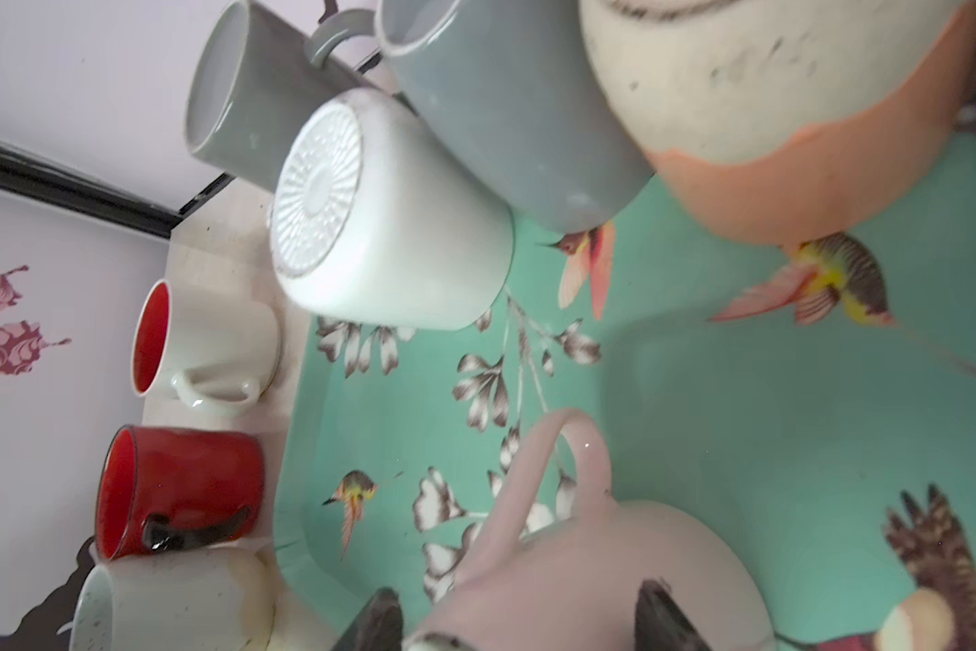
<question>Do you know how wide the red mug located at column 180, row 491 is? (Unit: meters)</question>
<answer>I'd say 0.083 m.</answer>
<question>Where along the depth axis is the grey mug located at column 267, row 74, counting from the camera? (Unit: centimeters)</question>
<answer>Somewhere near 21.1 cm.</answer>
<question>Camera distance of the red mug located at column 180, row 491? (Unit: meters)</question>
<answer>The red mug located at column 180, row 491 sits about 0.322 m away.</answer>
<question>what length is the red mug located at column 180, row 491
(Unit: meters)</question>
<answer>I'd guess 0.121 m.</answer>
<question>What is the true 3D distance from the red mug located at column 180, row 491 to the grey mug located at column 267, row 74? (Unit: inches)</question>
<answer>It comes to 10.5 in.</answer>
